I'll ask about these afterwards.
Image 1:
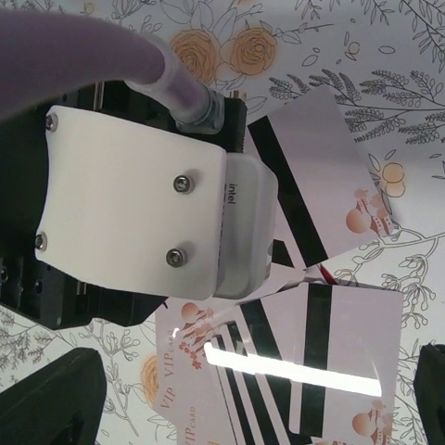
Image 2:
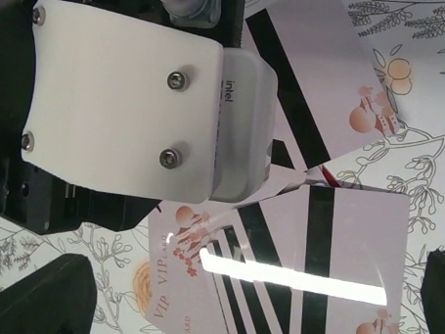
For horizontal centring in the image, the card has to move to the left.
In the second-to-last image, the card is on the right.
